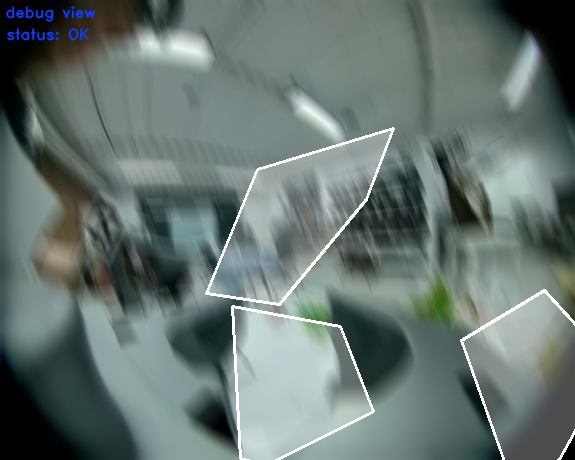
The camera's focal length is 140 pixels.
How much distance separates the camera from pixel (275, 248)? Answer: 279 cm
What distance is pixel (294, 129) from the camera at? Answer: 224 cm
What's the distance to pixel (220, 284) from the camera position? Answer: 162 cm
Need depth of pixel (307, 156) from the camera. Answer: 337 cm
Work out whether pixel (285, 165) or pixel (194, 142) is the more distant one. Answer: Pixel (285, 165)
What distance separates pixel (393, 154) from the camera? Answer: 459 cm
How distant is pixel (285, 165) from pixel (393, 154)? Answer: 498 cm
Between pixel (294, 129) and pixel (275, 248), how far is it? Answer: 238 cm
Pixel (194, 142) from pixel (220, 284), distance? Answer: 263 cm
